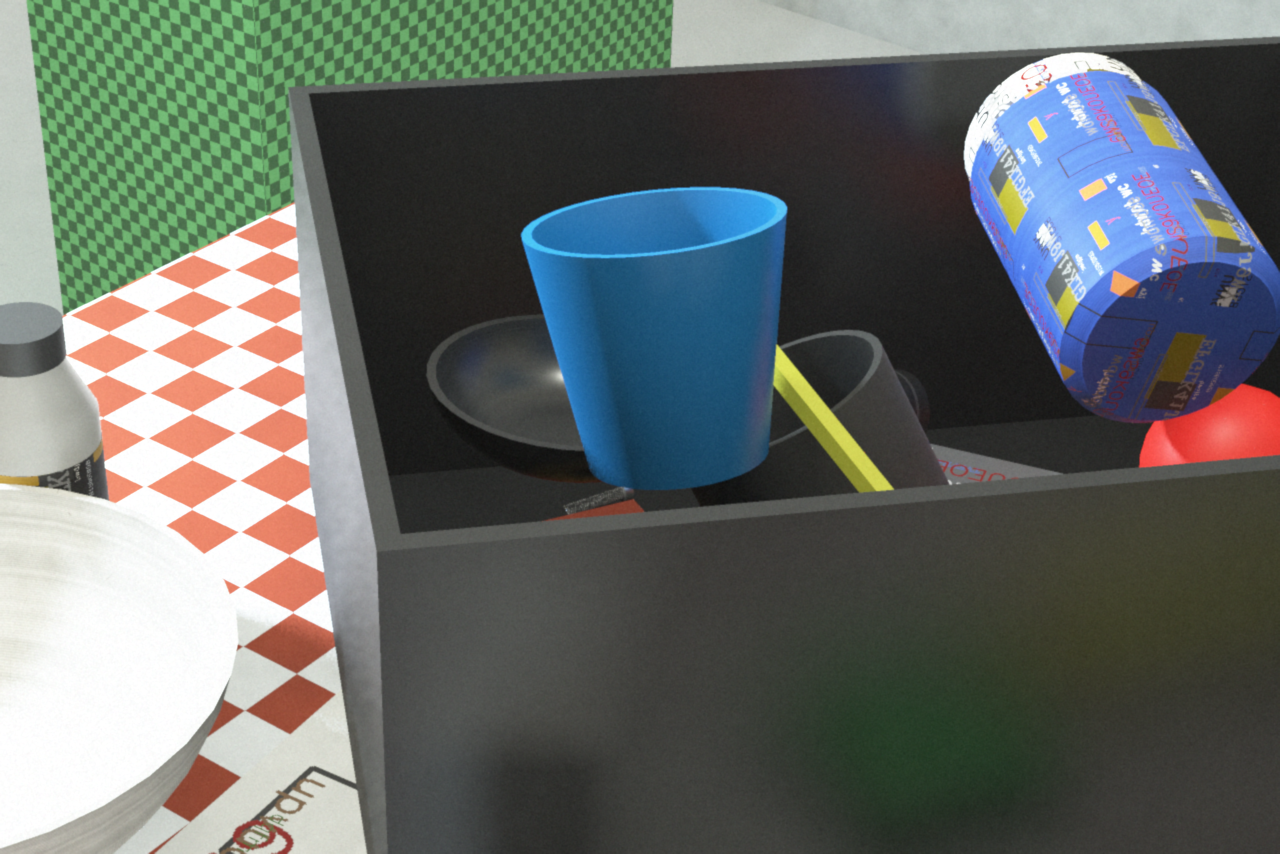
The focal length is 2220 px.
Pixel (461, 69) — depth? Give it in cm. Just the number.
251.1
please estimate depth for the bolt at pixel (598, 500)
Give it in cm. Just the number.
87.4
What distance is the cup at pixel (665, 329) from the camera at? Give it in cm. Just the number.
63.2
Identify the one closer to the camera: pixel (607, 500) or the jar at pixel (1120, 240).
jar at pixel (1120, 240)
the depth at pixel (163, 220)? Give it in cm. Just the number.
242.2
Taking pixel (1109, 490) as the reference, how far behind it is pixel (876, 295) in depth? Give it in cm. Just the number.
30.2
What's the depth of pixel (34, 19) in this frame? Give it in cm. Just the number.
240.8
